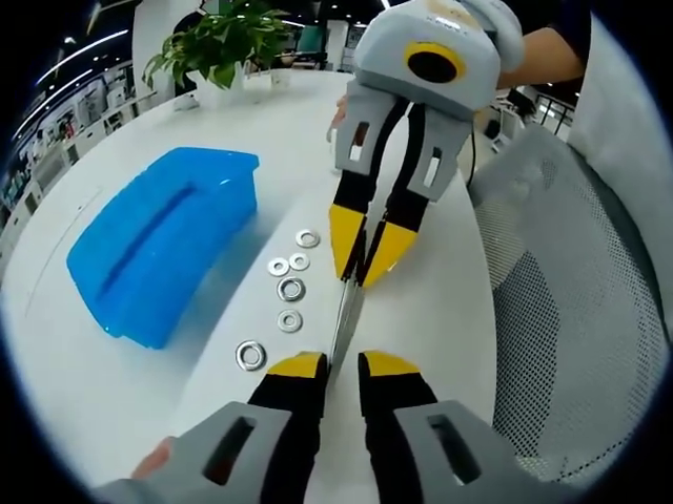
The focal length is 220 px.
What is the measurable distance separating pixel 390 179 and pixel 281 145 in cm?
16.6

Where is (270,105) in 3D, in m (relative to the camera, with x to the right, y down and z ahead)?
(-0.172, -0.367, 0.446)

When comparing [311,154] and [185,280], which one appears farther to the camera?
[311,154]

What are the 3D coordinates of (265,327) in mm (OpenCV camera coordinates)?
(-48, 48, 132)

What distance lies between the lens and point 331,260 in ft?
0.565

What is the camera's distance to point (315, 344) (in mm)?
129

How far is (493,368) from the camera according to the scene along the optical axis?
0.407 ft

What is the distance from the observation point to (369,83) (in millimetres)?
104

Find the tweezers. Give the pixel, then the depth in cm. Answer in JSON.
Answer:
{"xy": [345, 306], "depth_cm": 14.9}

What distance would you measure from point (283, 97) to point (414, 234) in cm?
62.2

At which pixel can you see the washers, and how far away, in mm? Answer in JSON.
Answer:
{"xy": [292, 288], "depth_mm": 152}

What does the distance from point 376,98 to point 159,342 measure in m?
0.211

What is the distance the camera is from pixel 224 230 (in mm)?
155

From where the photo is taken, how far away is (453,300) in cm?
16.0

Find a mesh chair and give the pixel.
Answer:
(568, 264)

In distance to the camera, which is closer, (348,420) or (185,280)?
(348,420)

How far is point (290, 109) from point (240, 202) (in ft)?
1.270

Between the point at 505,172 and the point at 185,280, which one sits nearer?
the point at 185,280

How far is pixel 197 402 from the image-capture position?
0.090 meters

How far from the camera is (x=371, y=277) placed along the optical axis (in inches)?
5.55
